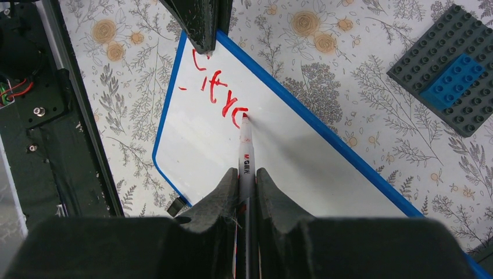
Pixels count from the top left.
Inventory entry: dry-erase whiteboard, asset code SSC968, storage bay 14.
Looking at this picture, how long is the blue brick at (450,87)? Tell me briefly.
Estimated 6.9 centimeters.
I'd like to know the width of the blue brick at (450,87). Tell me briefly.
Best guess: 3.2 centimeters.
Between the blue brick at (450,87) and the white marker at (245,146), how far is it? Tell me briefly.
About 28.9 centimeters.
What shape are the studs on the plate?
Round.
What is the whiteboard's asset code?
The whiteboard's asset code is SSC968.
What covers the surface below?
It is covered with a light material printed with flowers and leafy sprigs.
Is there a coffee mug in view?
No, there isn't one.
